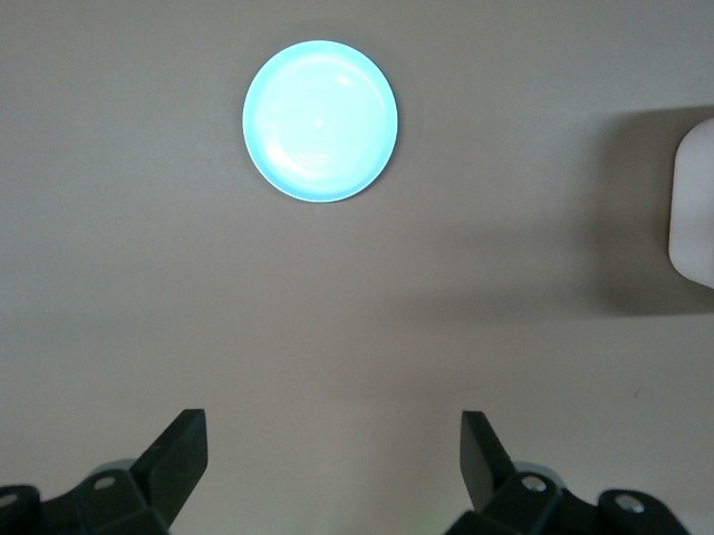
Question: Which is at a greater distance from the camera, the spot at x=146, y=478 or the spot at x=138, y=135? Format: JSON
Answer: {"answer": "spot at x=138, y=135"}

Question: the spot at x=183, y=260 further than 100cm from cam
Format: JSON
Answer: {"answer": false}

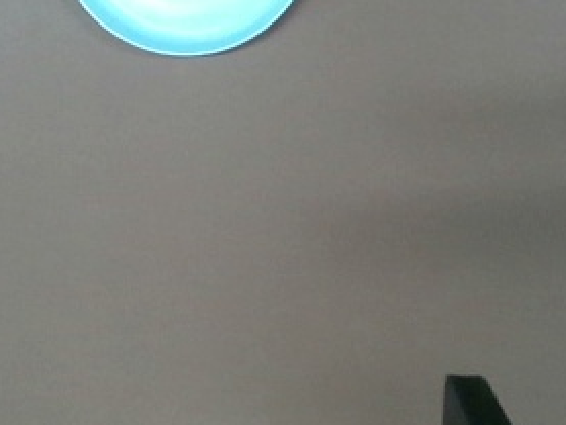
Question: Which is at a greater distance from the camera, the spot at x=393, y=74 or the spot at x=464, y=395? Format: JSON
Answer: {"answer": "spot at x=393, y=74"}

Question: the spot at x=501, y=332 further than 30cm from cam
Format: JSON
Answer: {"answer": true}

